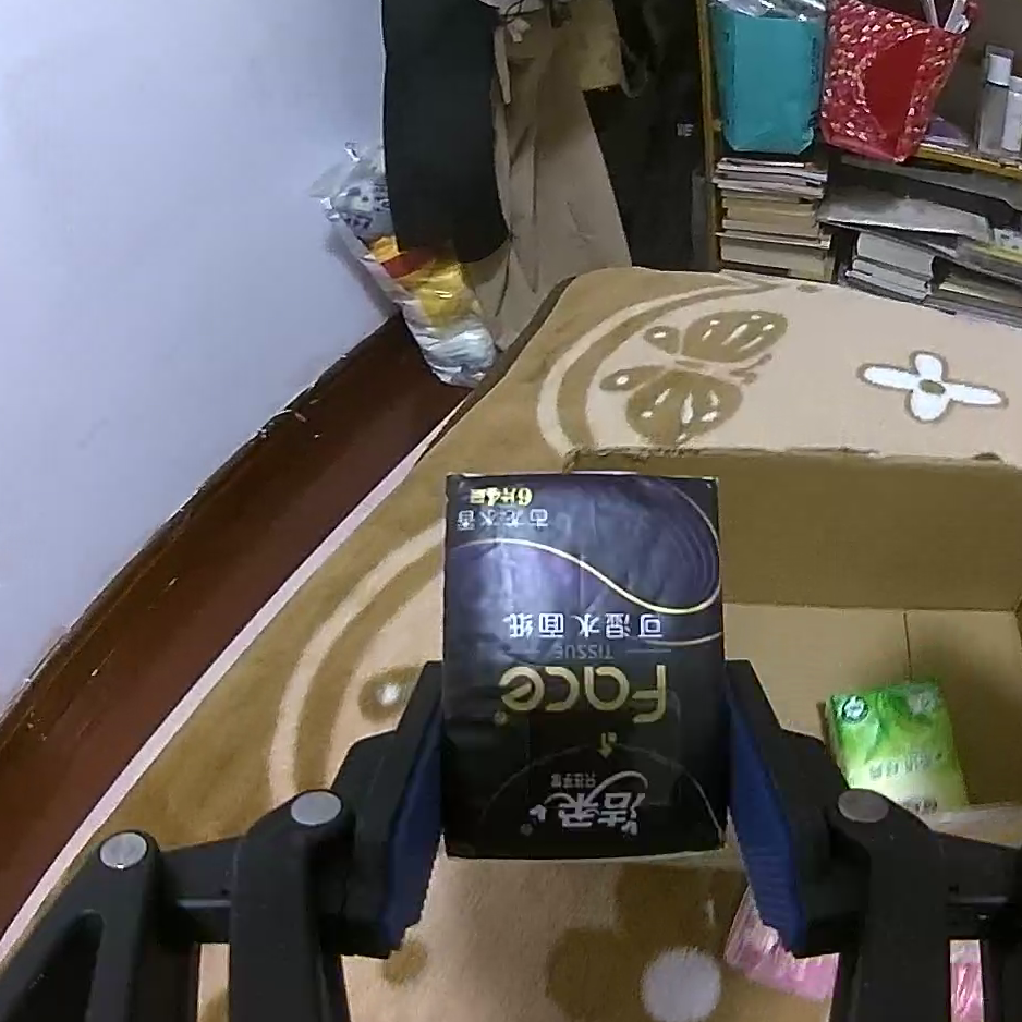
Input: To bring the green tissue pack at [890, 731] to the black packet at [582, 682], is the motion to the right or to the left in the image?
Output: left
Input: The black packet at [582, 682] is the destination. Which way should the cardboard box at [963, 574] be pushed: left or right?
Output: left
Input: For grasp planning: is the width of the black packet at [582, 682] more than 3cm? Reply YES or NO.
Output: YES
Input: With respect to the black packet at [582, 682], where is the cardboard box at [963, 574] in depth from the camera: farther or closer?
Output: farther
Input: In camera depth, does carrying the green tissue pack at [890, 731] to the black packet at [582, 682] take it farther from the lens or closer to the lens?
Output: closer
